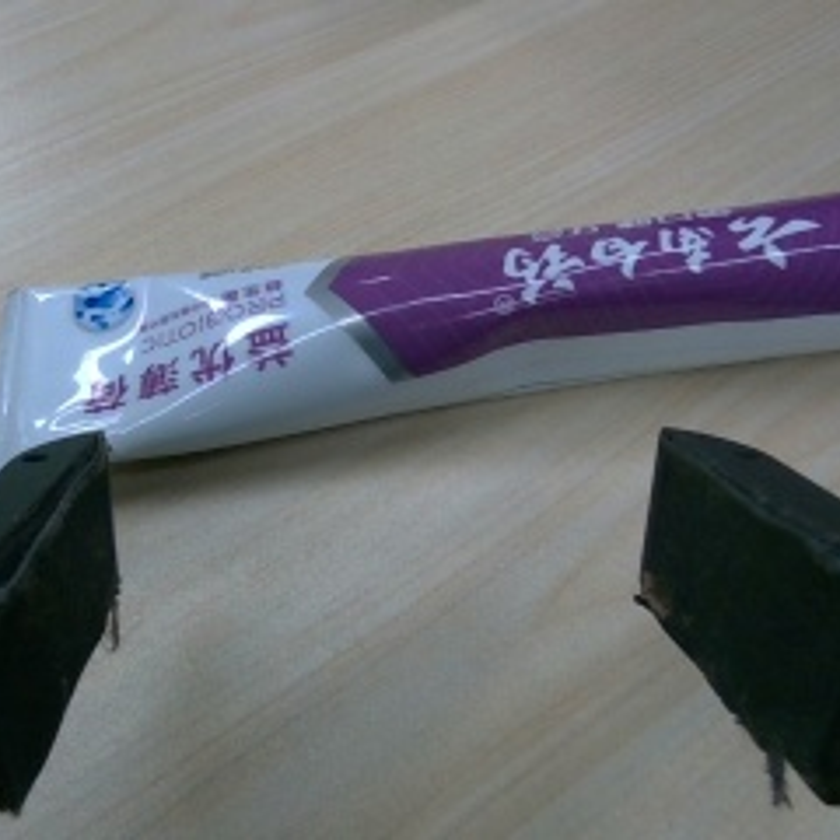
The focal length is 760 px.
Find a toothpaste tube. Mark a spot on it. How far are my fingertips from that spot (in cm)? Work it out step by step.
Where the fingertips would meet: pixel (387, 470), depth ~ 11.4 cm
Toothpaste tube: pixel (183, 362), depth ~ 13.7 cm
Ahead = object depth - fingertip depth = 13.7 - 11.4 = 2.3 cm
Right of the fingertips ~ -3.4 cm
Down from the fingertips ~ -1.8 cm
Straight-line distance = sqrt(ahead**2 + right**2 + down**2) = sqrt(2.3**2 + (-3.4)**2 + (-1.8)**2) = 4.5 cm
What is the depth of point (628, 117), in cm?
19.4
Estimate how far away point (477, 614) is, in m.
0.130
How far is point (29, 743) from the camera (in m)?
0.072
